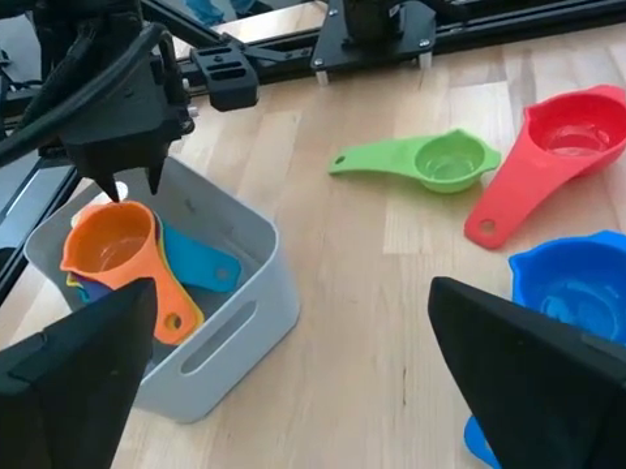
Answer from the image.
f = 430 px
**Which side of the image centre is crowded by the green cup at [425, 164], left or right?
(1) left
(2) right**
2

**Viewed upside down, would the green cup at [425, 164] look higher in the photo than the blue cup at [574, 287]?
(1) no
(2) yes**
1

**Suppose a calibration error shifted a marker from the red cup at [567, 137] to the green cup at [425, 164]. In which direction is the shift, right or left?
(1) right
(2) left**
2

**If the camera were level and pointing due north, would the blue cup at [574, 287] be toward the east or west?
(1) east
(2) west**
1

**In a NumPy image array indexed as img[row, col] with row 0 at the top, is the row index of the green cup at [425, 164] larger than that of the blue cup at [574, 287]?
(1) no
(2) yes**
1

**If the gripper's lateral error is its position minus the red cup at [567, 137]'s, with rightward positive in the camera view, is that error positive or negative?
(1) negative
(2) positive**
1

